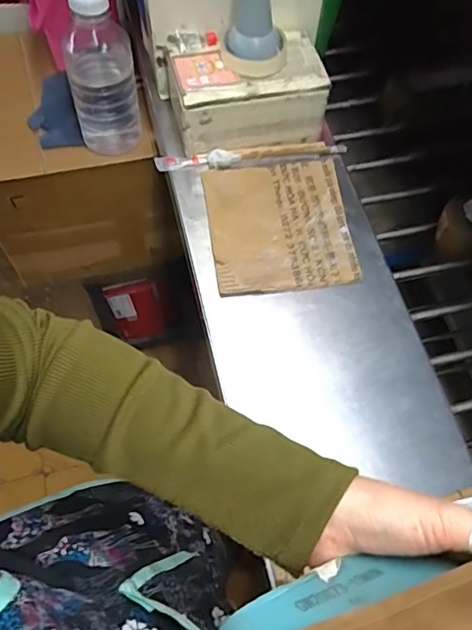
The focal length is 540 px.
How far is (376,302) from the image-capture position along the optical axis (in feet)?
2.123

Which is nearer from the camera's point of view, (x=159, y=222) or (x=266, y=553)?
(x=266, y=553)

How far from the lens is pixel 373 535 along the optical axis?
0.260 meters

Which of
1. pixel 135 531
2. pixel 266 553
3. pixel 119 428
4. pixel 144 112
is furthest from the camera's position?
pixel 144 112

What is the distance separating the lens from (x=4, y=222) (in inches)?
36.59

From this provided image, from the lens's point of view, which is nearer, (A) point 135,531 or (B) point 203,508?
(B) point 203,508

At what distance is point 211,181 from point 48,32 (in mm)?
376

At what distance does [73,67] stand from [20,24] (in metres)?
0.339

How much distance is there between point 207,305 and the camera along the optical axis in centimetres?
64.6

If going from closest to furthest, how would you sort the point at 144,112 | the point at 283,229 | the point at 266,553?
1. the point at 266,553
2. the point at 283,229
3. the point at 144,112

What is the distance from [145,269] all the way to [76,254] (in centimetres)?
16.0

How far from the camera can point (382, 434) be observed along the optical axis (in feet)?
1.865

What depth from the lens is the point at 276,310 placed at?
2.095ft

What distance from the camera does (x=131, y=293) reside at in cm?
124.1

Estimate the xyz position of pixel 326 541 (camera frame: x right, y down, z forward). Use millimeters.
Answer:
(45, 114, 268)

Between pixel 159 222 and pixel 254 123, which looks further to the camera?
pixel 159 222

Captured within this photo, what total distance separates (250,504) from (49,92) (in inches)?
32.43

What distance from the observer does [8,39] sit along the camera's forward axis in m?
0.935

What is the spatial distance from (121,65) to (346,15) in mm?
383

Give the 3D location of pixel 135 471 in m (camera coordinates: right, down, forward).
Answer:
(-0.056, 0.087, 0.301)

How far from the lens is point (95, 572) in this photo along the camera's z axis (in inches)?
13.65

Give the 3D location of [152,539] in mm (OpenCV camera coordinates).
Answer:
(-64, 173, 416)

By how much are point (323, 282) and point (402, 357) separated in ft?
0.423
